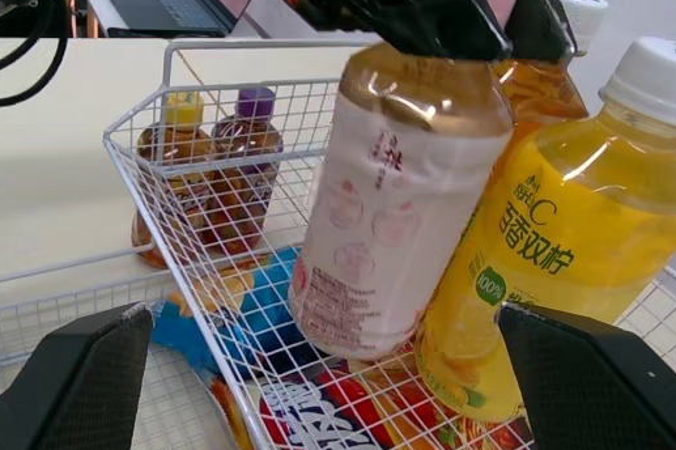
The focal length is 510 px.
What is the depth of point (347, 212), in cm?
18.8
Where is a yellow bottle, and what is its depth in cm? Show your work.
Pixel: (591, 206)
Endpoints: (506, 163), (641, 289)
Apparent size = sqrt((641 - 506)^2 + (289 - 163)^2) = 185 px
Real size ≈ 6.4 cm
Depth = focal length * real size / apparent size = 510 * 6.4 / 185 = 17.6 cm
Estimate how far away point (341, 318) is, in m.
0.218
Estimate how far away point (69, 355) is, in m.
0.071
